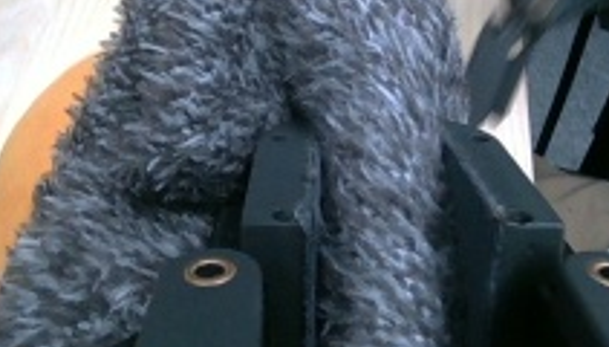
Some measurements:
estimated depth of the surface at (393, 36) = 9.3 centimeters
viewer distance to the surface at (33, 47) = 27.1 centimeters
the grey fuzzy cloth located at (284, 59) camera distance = 9.6 centimeters
